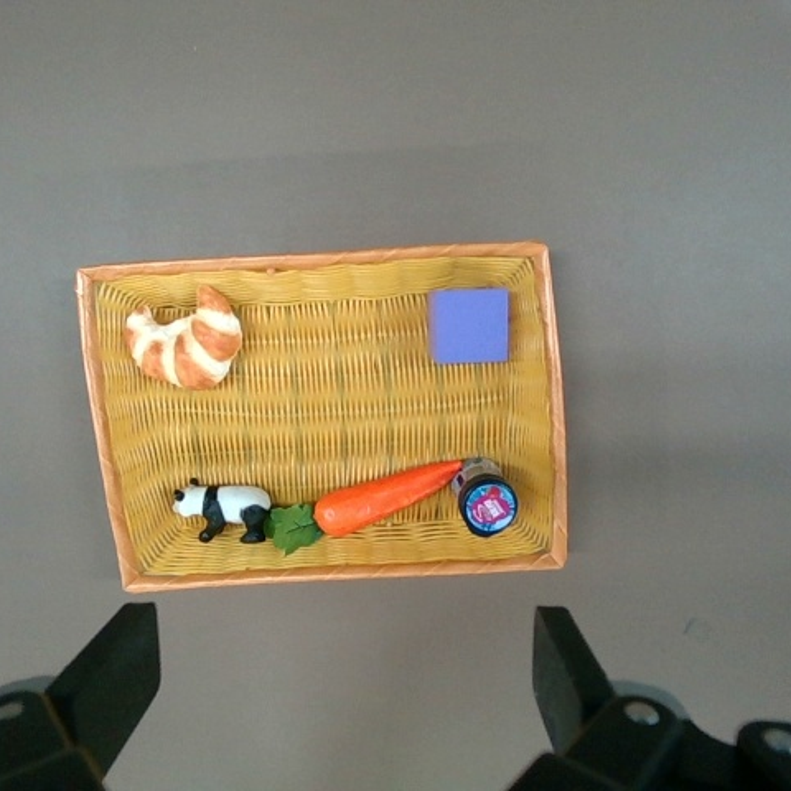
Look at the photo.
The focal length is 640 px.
need to line the fingers up with the croissant located at (x=188, y=353), which way, left or right? Tell me briefly.
Answer: Left, that's it.
How far back from the lens is the block located at (x=467, y=317)? No need to be exact. Answer in a sentence.
Answer: I'd estimate 531 mm.
Measure the sideways offset of the block located at (x=467, y=317) from the jaws. No need to be exact. Tell me briefly.
Answer: 77 mm right, approximately.
how much to nudge the hand left or right for the basket located at (x=335, y=396)
No need to be exact. Tell me briefly.
Answer: 38 mm left, roughly.
The basket located at (x=335, y=396) — depth? No need to be exact. Answer in a sentence.
Answer: I'd say 602 mm.
What is the depth gap between the gripper fingertips and the croissant located at (x=188, y=353), along the approach direction only? No need to be exact. Tell me briefly.
Answer: 392 mm from the fingertips.
